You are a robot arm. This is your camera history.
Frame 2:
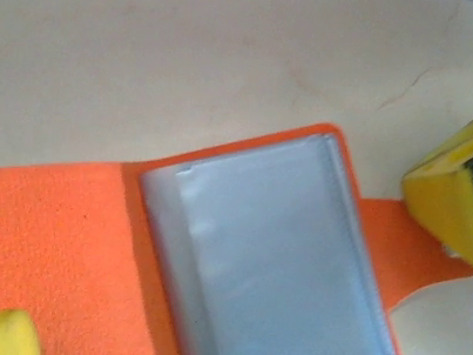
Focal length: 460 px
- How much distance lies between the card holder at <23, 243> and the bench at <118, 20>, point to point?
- 0.081 m.
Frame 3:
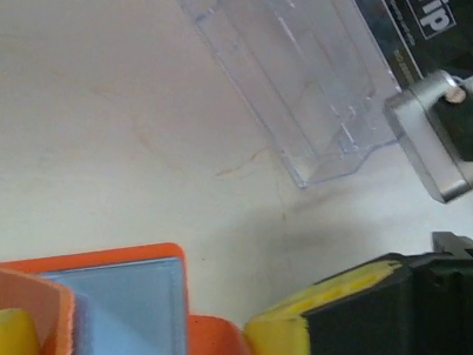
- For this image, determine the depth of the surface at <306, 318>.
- 0.152 m.
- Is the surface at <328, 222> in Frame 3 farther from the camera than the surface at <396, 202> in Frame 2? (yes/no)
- Yes.
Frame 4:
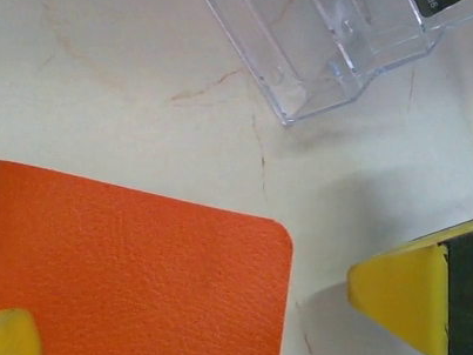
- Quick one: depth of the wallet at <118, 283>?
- 0.104 m.
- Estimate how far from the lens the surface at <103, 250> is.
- 0.104 m.
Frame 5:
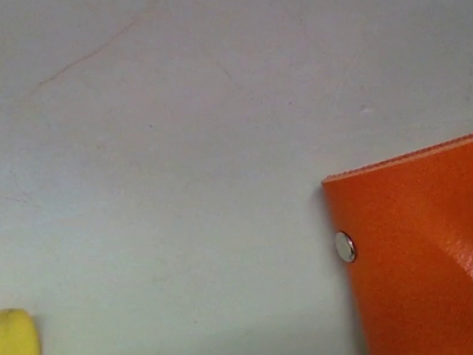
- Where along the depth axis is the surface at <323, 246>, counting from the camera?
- 0.100 m.
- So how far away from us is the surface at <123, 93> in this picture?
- 0.098 m.
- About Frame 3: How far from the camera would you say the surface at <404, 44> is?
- 0.215 m.
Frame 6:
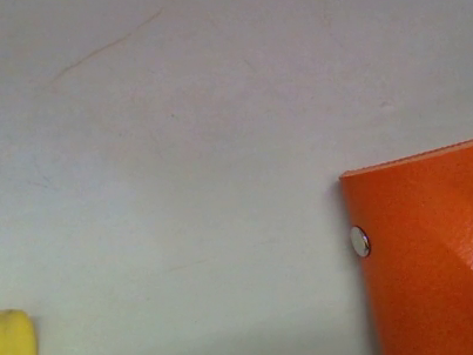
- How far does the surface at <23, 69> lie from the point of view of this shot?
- 0.097 m.
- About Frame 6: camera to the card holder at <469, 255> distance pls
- 0.087 m.
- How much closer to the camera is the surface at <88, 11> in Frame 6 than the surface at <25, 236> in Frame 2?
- 0.045 m.
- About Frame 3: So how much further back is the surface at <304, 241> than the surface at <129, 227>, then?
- 0.058 m.
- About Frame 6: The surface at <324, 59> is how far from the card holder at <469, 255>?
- 0.050 m.
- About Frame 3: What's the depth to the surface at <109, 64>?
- 0.182 m.
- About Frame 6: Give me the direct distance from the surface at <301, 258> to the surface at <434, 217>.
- 0.029 m.
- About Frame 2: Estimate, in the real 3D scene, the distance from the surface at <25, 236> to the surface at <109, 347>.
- 0.042 m.
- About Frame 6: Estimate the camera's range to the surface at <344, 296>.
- 0.100 m.
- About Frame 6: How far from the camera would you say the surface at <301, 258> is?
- 0.100 m.
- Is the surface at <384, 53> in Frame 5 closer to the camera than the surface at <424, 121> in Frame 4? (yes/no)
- Yes.
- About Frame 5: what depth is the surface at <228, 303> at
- 0.099 m.
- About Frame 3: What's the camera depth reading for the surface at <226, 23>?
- 0.221 m.
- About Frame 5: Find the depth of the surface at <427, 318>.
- 0.089 m.
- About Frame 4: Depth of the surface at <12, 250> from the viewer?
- 0.099 m.
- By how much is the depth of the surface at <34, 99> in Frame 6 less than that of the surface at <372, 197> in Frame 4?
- 0.127 m.
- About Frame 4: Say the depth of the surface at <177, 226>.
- 0.109 m.
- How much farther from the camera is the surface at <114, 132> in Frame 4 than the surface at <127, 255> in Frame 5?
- 0.039 m.
